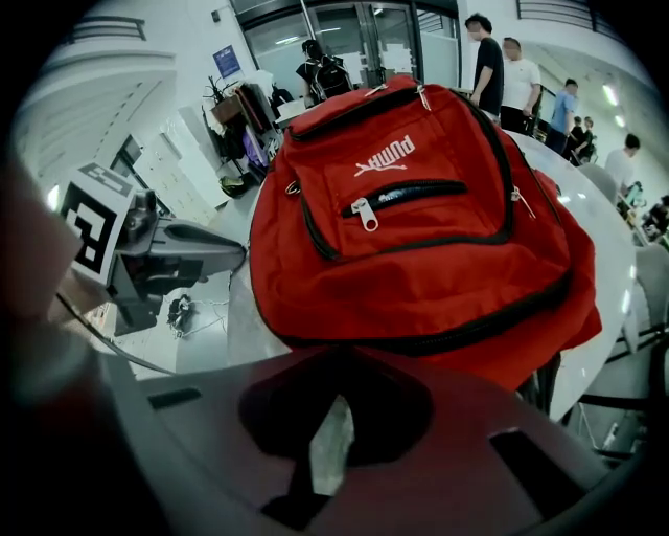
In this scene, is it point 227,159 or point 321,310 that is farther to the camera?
point 227,159

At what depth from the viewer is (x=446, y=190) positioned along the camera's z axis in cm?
12.7

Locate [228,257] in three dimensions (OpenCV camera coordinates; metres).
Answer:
(-0.119, -0.011, 0.147)

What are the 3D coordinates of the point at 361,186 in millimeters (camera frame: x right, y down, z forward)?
(22, -83, 152)

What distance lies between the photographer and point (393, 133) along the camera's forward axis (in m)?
0.151

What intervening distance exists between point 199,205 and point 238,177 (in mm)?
858

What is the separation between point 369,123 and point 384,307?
213mm

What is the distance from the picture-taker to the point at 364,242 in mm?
131

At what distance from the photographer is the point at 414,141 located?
0.467 feet

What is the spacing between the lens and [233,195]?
2.020 meters

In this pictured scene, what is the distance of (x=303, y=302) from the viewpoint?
4.30 inches

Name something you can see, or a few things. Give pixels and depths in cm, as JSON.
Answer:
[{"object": "red fabric", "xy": [419, 209], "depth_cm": 12.9}]

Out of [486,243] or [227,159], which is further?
[227,159]

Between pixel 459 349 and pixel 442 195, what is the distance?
0.132 m

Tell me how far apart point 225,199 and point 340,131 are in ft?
9.213

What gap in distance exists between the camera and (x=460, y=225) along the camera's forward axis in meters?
0.119

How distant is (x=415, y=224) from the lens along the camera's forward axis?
129 mm

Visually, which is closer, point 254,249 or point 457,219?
point 457,219
